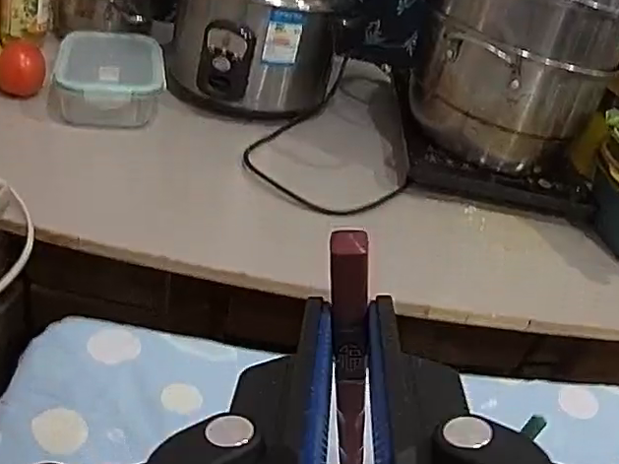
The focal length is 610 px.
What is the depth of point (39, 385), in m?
0.434
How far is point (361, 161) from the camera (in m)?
0.824
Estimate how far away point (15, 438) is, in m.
0.381
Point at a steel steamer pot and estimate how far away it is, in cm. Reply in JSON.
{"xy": [530, 25], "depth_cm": 69.4}
